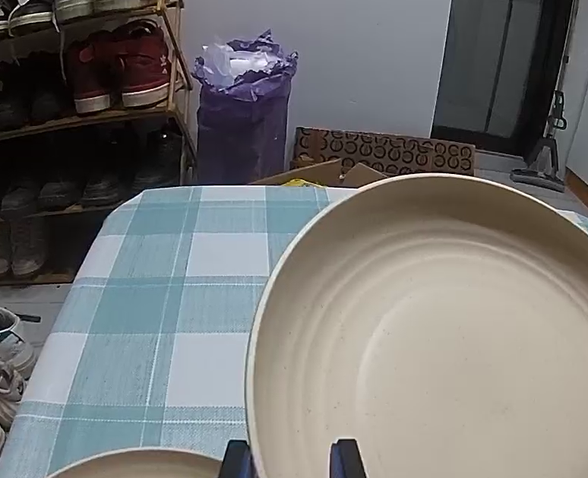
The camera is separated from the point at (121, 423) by 10.7 inches.
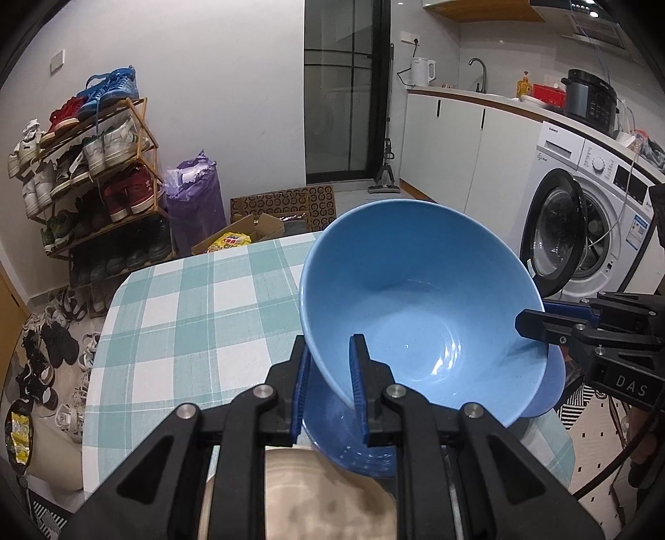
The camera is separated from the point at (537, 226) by 31.7 inches.
